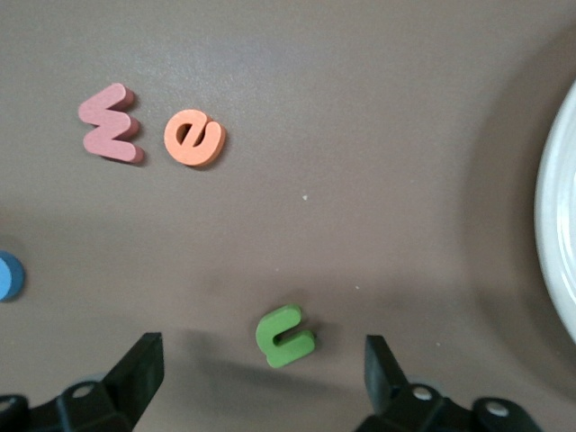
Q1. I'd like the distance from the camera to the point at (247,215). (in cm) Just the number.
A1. 16.7

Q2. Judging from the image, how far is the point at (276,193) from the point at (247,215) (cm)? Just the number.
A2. 1.8

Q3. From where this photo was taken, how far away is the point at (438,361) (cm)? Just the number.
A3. 16.5

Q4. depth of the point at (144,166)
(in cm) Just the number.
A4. 16.8

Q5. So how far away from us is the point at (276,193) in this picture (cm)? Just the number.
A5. 16.5

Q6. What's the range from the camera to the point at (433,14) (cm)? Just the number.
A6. 15.8

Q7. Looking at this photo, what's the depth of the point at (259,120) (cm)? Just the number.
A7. 16.4

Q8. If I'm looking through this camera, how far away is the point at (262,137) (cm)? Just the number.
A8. 16.4

